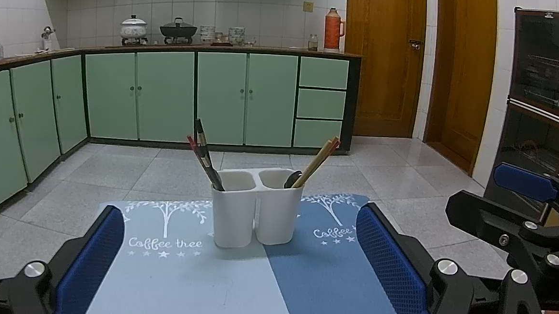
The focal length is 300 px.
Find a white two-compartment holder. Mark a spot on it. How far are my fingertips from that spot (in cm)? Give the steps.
Where the fingertips would meet: pixel (239, 199), depth ~ 13.1 cm
White two-compartment holder: pixel (249, 189), depth ~ 48.2 cm
Ahead = object depth - fingertip depth = 48.2 - 13.1 = 35.1 cm
Right of the fingertips ~ 1.6 cm
Down from the fingertips ~ 7.6 cm
Total distance = sqrt(ahead**2 + right**2 + down**2) = sqrt(35.1**2 + 1.6**2 + 7.6**2) = 35.9 cm
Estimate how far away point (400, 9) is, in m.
2.35
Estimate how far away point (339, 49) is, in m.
2.48
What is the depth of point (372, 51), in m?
2.49
